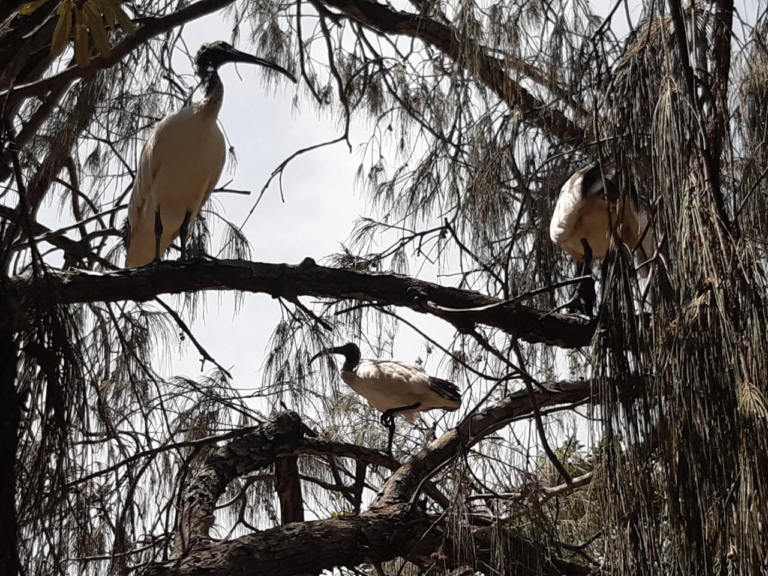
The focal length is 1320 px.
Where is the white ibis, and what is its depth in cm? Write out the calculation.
Pixel: (182, 163)
Edges: (136, 266), (233, 48)
Size in the image = √((233 - 136)² + (266 - 48)²) = 239 px
Physical size ≈ 55.0 cm
Distance from the camera = focal length · physical size / size in the image = 1320 · 55.0 / 239 = 303.8 cm
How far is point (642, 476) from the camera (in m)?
1.716
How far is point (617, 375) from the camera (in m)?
1.751
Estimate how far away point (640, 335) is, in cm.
175.2
